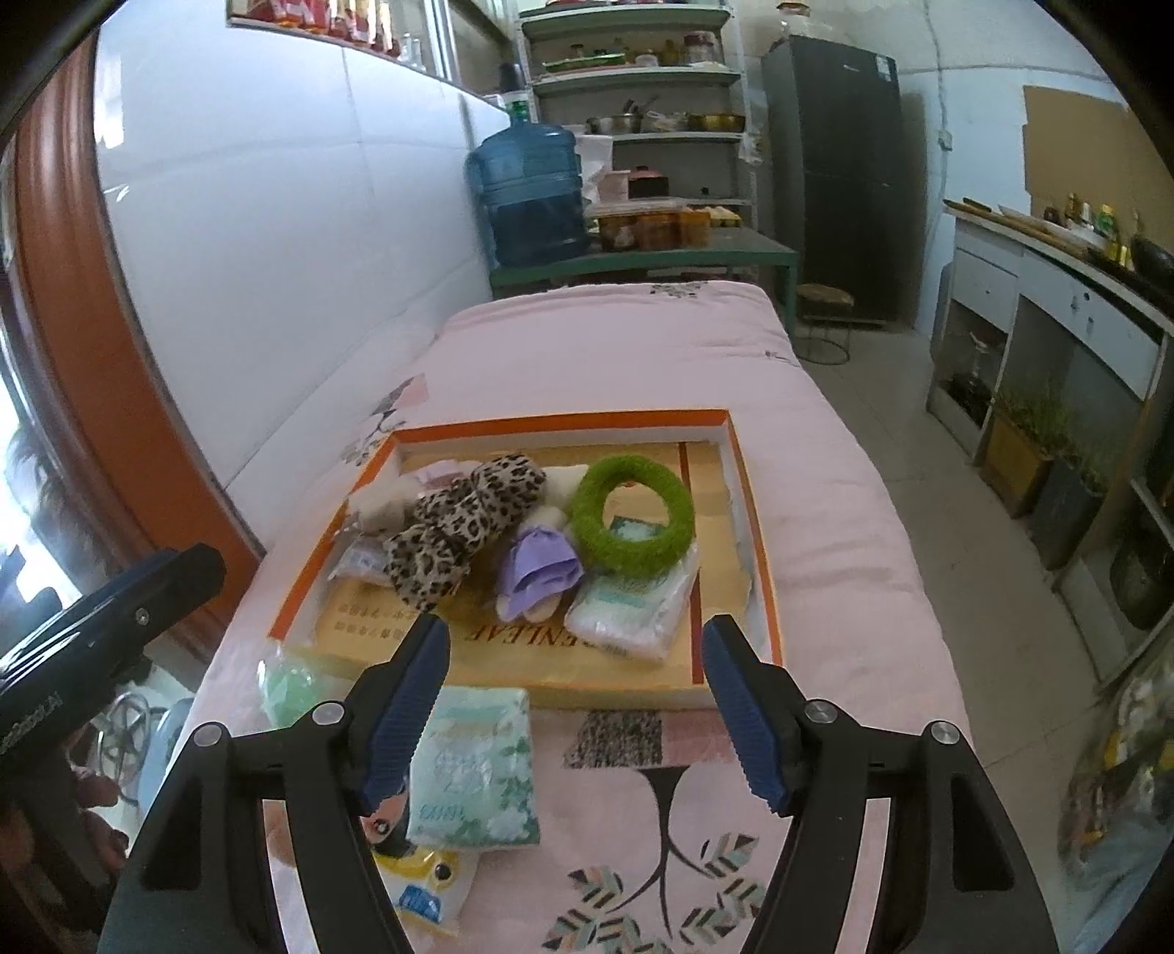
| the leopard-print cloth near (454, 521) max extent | 113 millimeters |
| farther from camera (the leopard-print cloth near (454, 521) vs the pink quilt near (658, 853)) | The leopard-print cloth |
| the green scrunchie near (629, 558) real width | 71 millimeters |
